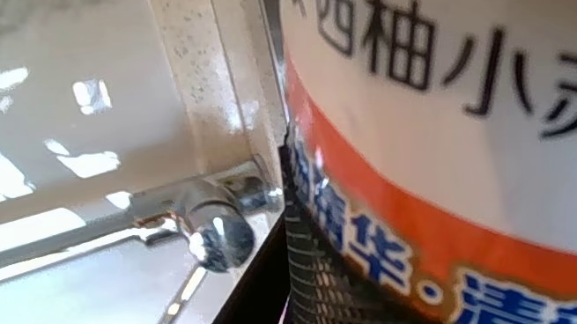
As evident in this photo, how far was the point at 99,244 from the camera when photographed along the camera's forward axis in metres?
0.468

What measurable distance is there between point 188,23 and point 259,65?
98mm

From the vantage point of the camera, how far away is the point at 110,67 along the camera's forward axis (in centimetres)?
49.1

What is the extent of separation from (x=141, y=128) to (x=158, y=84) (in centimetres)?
3.9

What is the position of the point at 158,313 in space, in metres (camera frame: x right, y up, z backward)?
(-0.122, -0.145, -0.562)

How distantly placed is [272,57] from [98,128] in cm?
16.8

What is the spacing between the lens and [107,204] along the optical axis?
519 mm

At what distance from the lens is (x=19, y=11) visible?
0.460m

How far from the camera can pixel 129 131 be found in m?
0.509

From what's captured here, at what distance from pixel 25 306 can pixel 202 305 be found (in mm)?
149

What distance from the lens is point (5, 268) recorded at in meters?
0.457

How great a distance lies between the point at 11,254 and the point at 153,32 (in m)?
0.201

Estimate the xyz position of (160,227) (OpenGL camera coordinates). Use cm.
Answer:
(-9.6, -5.2, -46.4)

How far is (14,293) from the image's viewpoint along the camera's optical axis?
20.23 inches

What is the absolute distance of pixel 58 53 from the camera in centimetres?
47.6

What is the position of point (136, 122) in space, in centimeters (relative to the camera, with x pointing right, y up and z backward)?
(-12.1, 3.1, -50.9)

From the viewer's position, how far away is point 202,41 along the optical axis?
49.7cm

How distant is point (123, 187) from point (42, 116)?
8.1cm
